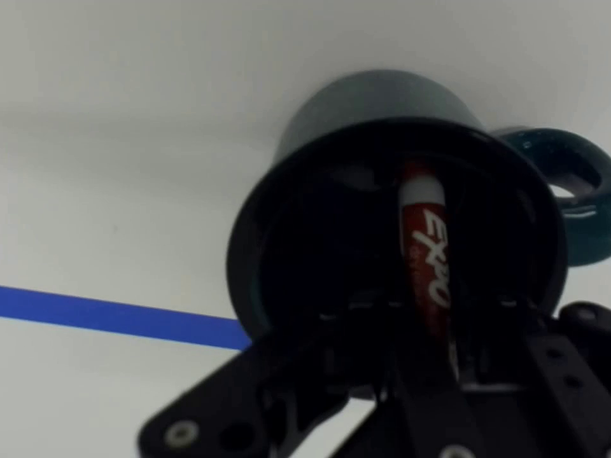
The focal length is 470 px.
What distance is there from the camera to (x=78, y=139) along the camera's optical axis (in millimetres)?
226

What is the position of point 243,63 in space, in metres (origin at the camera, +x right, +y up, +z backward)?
(-0.026, 0.071, -0.202)

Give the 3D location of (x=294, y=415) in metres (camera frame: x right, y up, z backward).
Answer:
(-0.002, -0.042, -0.105)

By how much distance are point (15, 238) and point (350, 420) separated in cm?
22.1

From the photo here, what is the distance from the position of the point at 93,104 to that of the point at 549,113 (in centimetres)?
20.4

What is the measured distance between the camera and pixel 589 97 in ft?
0.648

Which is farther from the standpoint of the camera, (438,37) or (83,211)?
(83,211)

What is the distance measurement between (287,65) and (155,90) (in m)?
0.060

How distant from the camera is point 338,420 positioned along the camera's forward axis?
303mm

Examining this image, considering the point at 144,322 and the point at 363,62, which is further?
the point at 144,322

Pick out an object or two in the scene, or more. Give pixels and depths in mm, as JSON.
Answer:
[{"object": "red marker", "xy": [426, 242], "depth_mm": 145}]

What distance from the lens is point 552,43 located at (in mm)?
188

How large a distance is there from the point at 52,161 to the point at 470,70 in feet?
0.648

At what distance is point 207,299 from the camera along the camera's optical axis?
0.266 meters

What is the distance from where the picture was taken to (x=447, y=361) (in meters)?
0.094

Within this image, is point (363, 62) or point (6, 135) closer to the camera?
point (363, 62)

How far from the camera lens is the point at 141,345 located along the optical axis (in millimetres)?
286

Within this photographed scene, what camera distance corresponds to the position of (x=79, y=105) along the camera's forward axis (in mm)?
218
